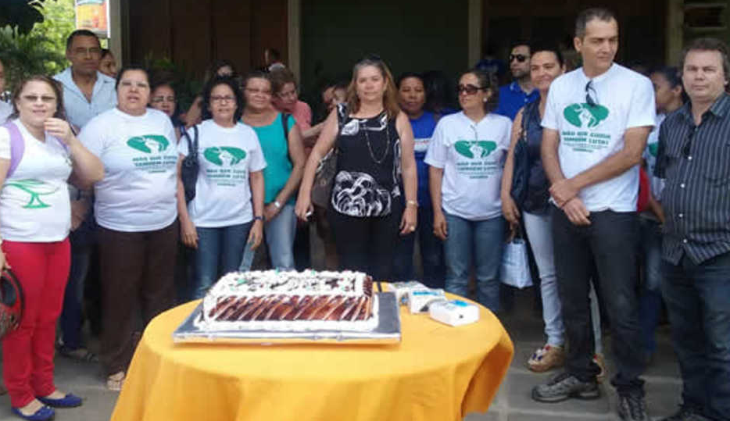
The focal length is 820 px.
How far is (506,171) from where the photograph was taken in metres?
5.14

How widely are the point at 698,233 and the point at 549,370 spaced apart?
1694 mm

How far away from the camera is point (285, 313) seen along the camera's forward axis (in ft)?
9.27

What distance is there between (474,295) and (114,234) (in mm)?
2897

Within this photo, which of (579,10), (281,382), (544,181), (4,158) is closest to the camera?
(281,382)

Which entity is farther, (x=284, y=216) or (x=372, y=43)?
(x=372, y=43)

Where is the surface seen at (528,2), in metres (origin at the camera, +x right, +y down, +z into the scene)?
(2.10, -2.67, 10.48)

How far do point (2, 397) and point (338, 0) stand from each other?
8.11 metres

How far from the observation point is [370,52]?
38.6 feet

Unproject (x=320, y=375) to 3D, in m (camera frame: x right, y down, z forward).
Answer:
(-0.13, 0.49, 2.42)

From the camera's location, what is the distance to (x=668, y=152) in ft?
13.2

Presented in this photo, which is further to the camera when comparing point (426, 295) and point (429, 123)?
point (429, 123)

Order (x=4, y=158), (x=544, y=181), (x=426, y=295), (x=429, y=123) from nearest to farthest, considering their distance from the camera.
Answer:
(x=426, y=295) < (x=4, y=158) < (x=544, y=181) < (x=429, y=123)

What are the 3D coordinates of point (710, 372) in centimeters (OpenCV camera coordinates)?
(164, 77, 388)

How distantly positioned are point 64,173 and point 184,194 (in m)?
0.94

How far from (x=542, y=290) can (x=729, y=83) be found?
5.71 feet

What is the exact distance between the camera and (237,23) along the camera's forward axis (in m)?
11.2

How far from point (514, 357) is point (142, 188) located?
2.64m

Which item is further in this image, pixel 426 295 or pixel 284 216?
pixel 284 216

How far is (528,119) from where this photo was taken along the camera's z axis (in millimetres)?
4990

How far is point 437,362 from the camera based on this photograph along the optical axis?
2.58 m

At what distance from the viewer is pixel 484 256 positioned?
17.7ft

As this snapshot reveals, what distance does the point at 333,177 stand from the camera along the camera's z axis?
503 cm
